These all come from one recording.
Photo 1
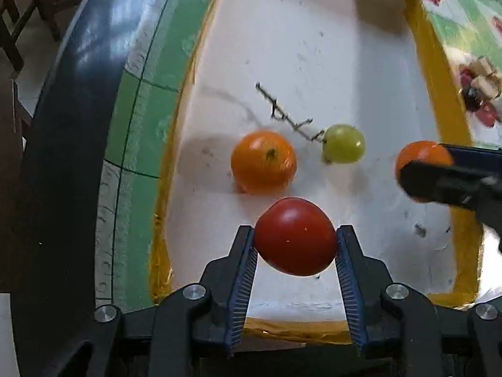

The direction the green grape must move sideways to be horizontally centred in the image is left.
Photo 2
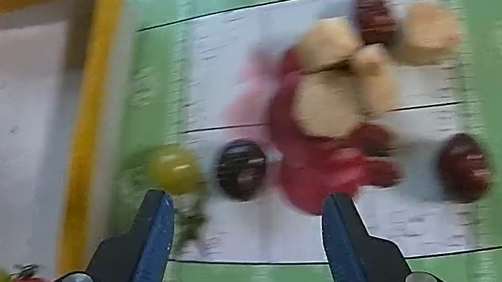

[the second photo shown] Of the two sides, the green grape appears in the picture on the left.
